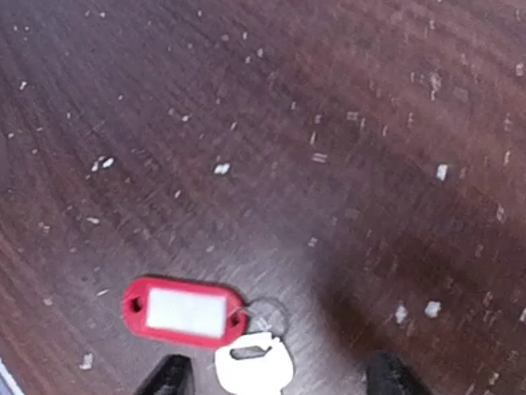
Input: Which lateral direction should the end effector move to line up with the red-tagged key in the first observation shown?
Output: left
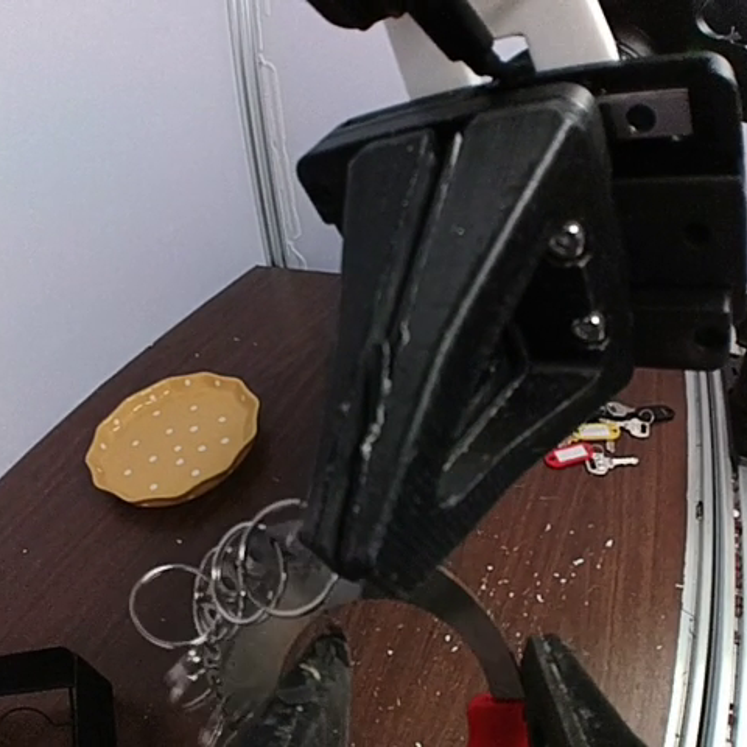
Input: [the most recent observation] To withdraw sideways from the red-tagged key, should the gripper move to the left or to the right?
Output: left
